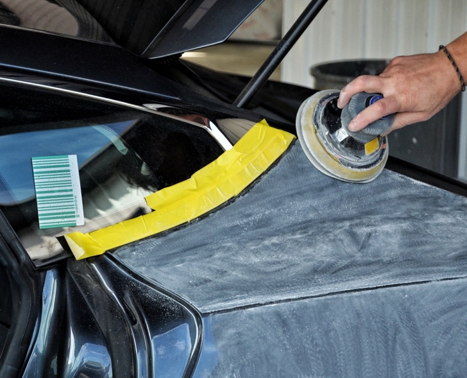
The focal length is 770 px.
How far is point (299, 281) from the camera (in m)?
0.988
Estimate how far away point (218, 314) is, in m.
0.962
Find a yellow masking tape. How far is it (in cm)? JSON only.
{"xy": [192, 193], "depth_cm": 101.1}
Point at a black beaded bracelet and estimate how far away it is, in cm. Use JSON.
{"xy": [455, 67], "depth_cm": 111.7}
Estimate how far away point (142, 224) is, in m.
1.001
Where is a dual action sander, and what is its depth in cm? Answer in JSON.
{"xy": [340, 139], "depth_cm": 104.1}
